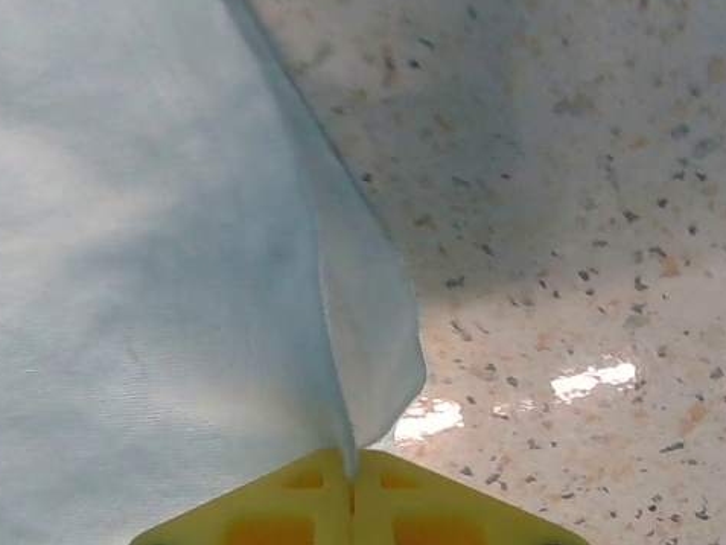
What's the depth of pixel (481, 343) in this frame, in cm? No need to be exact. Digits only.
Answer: 12
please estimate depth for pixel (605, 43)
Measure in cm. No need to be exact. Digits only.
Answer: 10
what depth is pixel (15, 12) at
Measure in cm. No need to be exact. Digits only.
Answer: 11
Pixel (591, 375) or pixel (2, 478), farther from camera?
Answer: pixel (2, 478)
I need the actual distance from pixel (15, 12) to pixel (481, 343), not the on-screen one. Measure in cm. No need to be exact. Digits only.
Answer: 11
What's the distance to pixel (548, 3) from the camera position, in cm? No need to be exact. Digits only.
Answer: 10
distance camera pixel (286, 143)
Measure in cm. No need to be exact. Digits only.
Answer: 11
